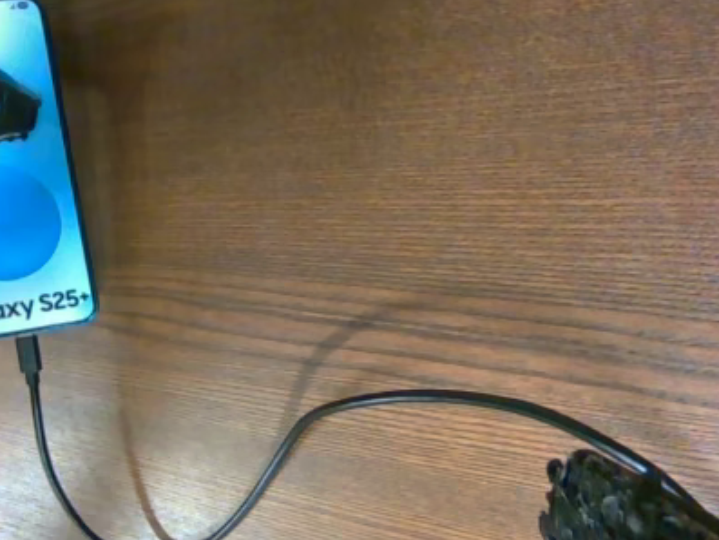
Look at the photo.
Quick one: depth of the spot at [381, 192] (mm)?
Close to 244 millimeters.
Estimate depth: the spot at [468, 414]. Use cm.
Its depth is about 24.1 centimeters.
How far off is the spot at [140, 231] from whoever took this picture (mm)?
I'd say 288 millimeters.
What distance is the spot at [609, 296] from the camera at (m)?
Close to 0.220 meters.
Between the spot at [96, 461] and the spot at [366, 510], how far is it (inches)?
~6.2 inches
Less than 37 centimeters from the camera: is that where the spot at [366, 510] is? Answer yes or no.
Yes
